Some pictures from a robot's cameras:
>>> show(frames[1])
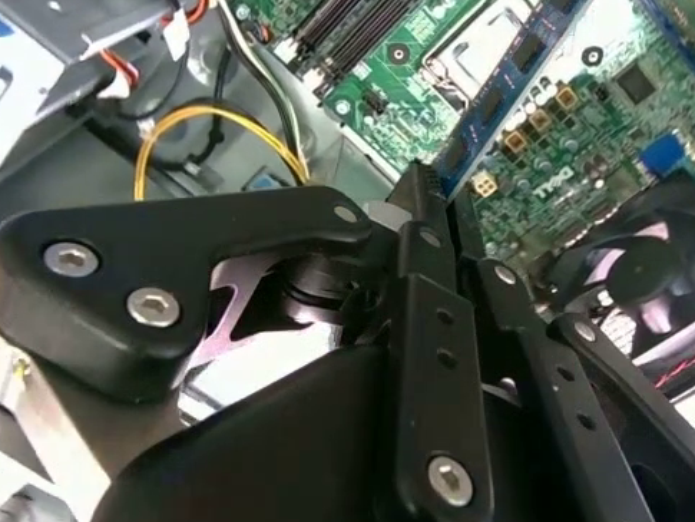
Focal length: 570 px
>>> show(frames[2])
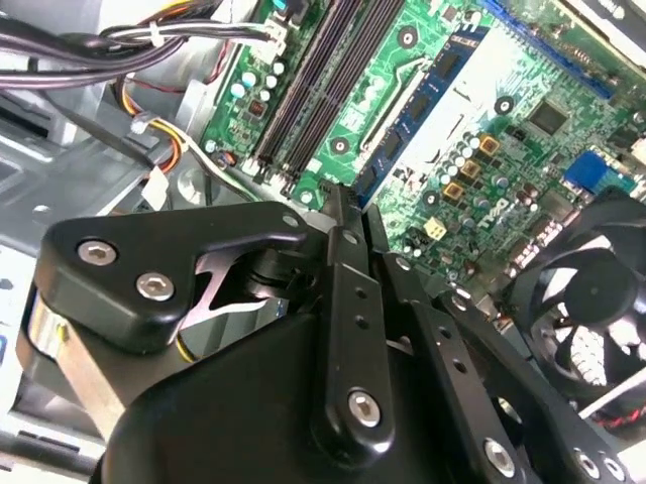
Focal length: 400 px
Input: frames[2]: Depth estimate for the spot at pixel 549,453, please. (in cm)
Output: 8.0 centimetres
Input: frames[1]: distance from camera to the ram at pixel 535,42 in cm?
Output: 14.5 centimetres
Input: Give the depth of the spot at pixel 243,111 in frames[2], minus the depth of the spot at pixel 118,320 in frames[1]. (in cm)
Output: 18.2 centimetres
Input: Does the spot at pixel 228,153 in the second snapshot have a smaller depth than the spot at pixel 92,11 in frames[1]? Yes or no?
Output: no
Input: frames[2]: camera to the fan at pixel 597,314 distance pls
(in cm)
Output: 19.7 centimetres
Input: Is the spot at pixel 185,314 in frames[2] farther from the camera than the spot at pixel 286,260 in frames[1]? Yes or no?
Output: no
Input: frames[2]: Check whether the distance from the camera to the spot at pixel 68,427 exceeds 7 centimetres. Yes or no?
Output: yes
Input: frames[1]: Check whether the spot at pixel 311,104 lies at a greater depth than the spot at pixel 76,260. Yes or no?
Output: yes
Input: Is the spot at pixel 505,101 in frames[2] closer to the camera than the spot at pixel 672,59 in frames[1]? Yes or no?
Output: yes
